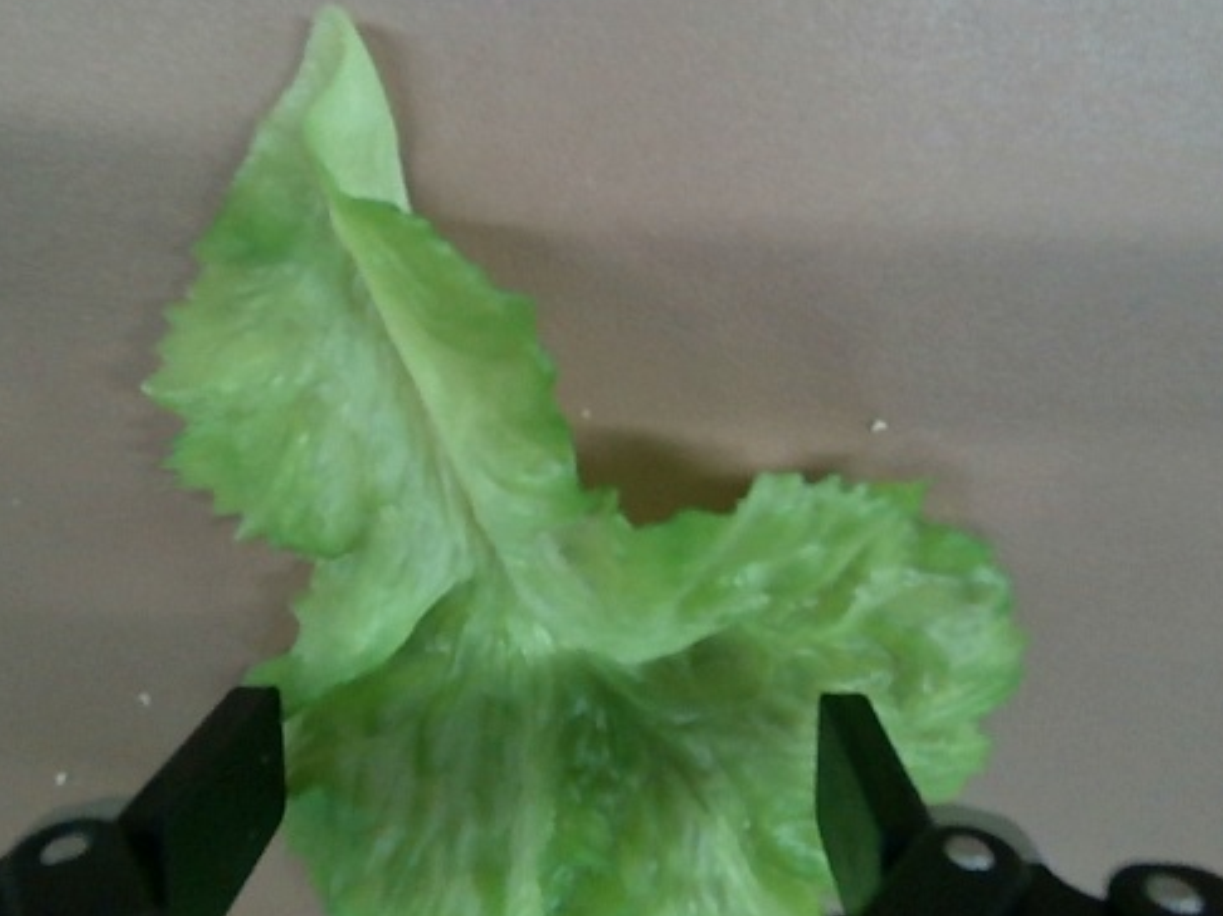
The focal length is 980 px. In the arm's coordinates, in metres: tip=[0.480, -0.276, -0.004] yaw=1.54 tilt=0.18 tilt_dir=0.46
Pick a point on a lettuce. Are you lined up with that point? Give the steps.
Lettuce: pixel (552, 700)
Where the gripper would land: (558, 720)
Error right in the image ≈ -0.001 m
Error up in the image ≈ 0.013 m
Image right, in the arm's axes = (cos(yaw), sin(yaw)) = (cos(1.54), sin(1.54)) = (0.031, 1.000)
Image up, in the arm's axes = (-sin(yaw), cos(yaw)) = (-1.000, 0.031)
Move = error right · image right + error up · image up = -0.001 · (0.031, 1.000) + 0.013 · (-1.000, 0.031) = (-0.013, -0.001) m
Target = tip + move = (0.480, -0.276) + (-0.013, -0.001) = (0.467, -0.277) m
Distance to move = √((-0.013)² + (-0.001)²) = 0.013 m
Lined up (within 0.02 m)? 0.013 < 0.02, so yes
